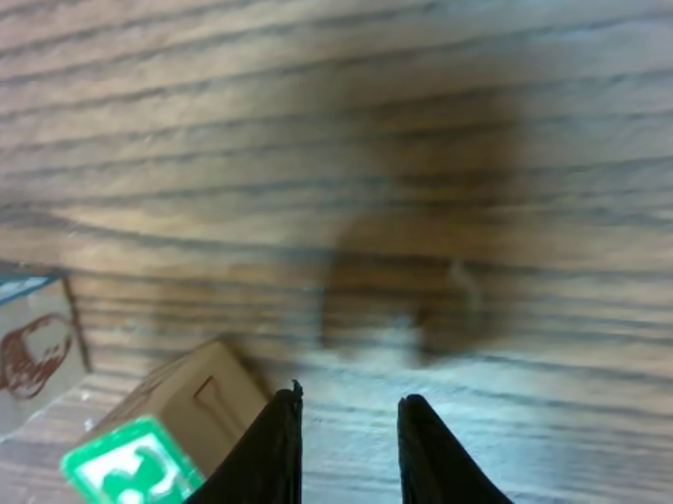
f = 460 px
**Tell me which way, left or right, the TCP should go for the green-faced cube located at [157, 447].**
left

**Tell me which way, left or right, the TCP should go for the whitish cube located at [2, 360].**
left

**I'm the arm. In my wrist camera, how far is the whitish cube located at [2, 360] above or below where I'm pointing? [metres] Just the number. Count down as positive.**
-0.007

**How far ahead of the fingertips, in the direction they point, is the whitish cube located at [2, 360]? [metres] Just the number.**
0.009

